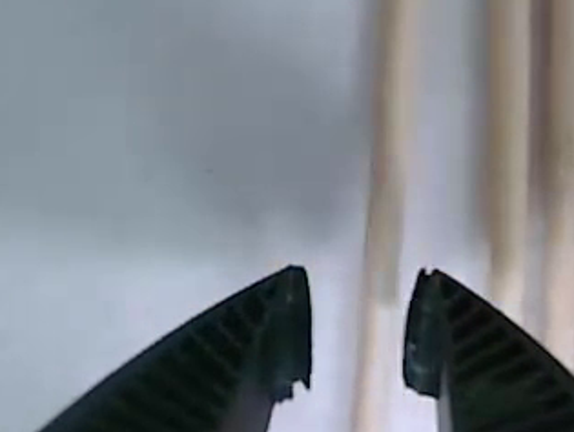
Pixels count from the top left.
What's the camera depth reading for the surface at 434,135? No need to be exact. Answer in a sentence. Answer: It's 6 in away.
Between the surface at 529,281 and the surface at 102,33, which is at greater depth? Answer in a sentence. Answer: I think the surface at 529,281.
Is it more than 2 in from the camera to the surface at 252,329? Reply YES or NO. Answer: YES
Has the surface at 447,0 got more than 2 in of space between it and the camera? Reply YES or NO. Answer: YES
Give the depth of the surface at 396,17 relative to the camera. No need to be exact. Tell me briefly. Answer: 5 in.
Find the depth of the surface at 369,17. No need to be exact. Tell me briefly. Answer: Maybe 5 in.
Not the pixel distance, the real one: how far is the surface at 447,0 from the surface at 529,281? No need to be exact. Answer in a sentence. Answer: It comes to 2 in.
